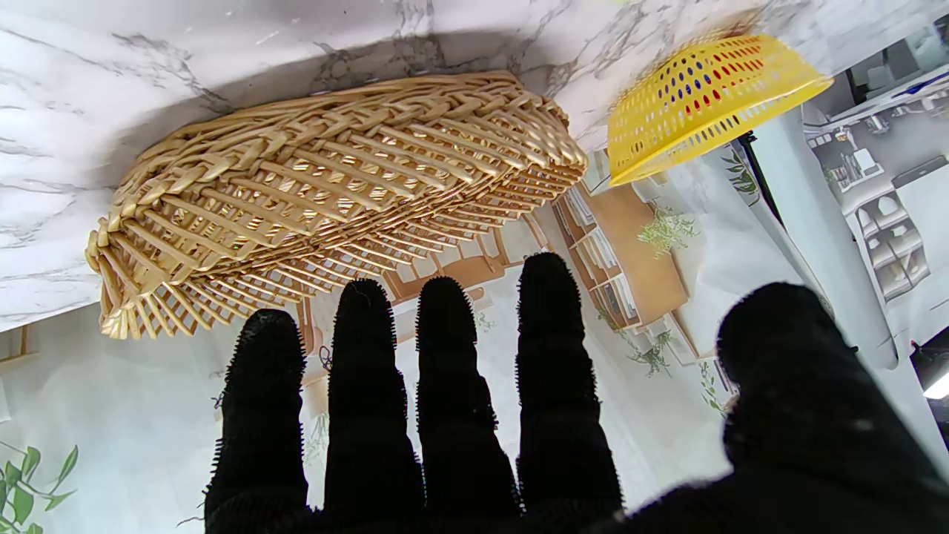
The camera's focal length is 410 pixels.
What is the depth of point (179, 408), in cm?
55.6
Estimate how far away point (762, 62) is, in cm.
31.8
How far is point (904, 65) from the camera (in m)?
2.032
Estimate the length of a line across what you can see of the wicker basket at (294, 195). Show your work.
Physical size: about 26.3 cm
Edges: (88, 261), (564, 114)
Apparent size = sqrt((564 - 88)^2 + (261 - 114)^2) = 498 px
